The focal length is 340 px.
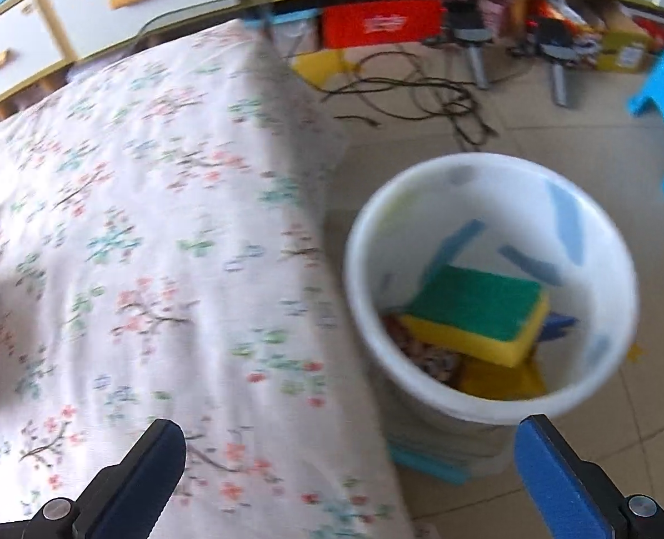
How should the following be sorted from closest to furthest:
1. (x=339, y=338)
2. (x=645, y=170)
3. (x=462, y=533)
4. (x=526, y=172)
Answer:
(x=339, y=338) → (x=526, y=172) → (x=462, y=533) → (x=645, y=170)

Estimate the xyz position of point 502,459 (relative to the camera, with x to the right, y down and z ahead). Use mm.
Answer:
(164, 182, 311)

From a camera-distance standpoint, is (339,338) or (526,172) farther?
(526,172)

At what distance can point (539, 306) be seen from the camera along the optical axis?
0.235 metres

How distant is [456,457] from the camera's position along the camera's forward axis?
30.8 centimetres

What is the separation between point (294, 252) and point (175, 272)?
0.079 m

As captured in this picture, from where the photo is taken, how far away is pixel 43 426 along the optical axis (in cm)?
19.5

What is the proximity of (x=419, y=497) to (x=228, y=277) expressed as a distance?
1.135ft

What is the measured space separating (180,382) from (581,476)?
0.196 metres

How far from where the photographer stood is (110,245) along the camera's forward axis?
0.254 meters

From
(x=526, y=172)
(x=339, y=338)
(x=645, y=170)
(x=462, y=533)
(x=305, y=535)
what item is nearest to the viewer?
(x=305, y=535)

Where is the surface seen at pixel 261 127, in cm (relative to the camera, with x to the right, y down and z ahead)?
(-5.8, -11.6, 29.4)

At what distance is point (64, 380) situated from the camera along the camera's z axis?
212 mm

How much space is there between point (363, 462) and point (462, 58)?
92.0 centimetres

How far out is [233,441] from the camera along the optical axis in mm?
174

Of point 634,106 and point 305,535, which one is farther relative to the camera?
point 634,106

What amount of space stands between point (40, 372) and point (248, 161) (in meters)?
0.227

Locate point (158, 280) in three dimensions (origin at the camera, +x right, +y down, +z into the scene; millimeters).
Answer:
(-114, 5, 233)

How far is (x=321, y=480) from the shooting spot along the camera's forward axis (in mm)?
160

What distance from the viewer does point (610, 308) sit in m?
0.221

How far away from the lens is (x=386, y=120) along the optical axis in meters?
0.689

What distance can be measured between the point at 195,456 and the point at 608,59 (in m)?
1.234

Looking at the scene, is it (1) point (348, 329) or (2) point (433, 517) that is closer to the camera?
(1) point (348, 329)
